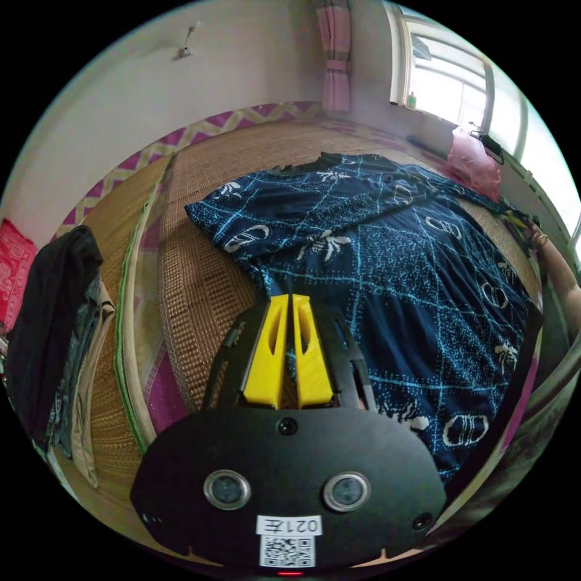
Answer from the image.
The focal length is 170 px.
farther from camera: the point at 158,387 or the point at 398,160? the point at 398,160
Would you say the point at 206,366 lies more than 7 cm from where the camera is? yep
From this vantage point, how far off is the point at 149,222? Use cm. 32.6 cm
Tell me which of the point at 217,249 and the point at 380,158 sits nearer to the lens. the point at 217,249
Need depth of the point at 205,278 from the camera. Use cm. 21.2 cm
For the log: distance between the point at 380,158 and the point at 206,366? Use cm. 71.5 cm
